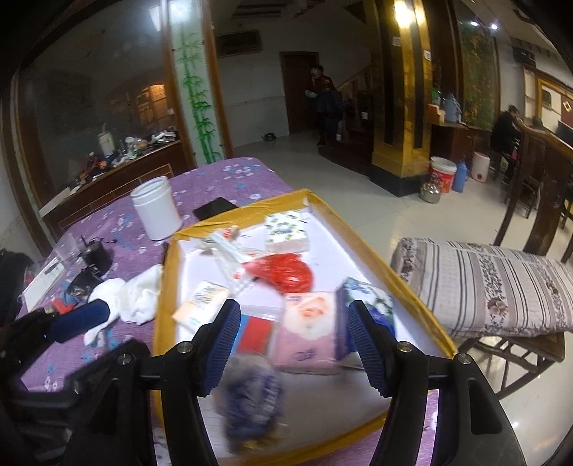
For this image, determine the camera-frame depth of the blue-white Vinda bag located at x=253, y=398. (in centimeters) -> 12.3 cm
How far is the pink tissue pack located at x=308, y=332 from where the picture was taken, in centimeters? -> 16.6 cm
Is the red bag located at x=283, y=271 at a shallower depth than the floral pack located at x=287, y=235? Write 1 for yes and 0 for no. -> 1
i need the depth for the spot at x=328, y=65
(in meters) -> 3.472 m
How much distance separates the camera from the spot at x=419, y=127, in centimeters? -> 156.0 cm
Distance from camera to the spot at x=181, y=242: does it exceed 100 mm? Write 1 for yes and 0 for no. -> 1
